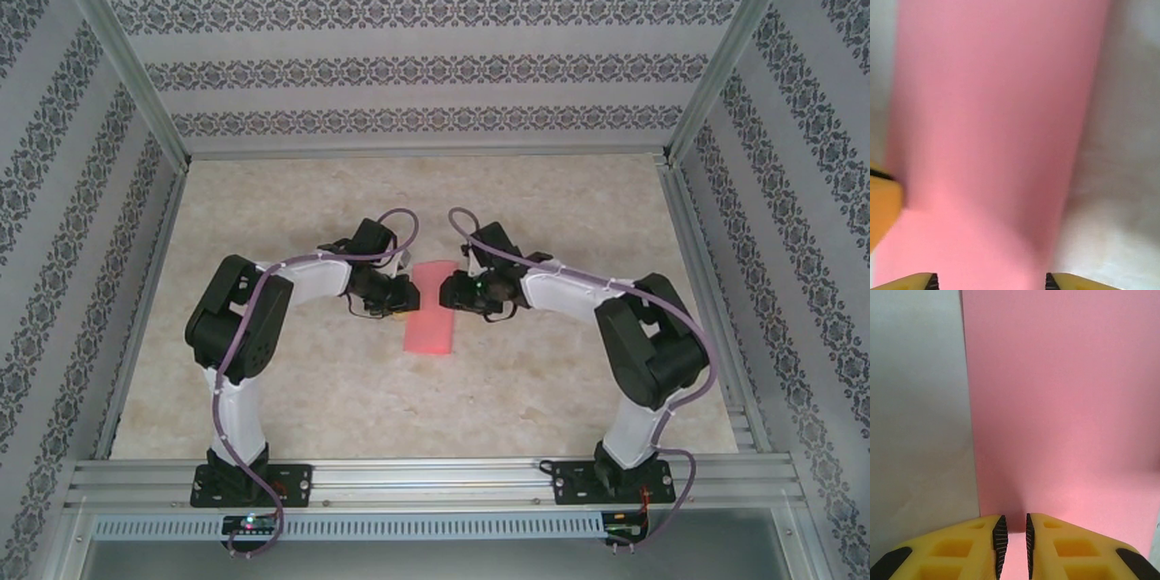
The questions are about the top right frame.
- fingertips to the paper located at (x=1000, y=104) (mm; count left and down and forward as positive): (-3, -35, 56)
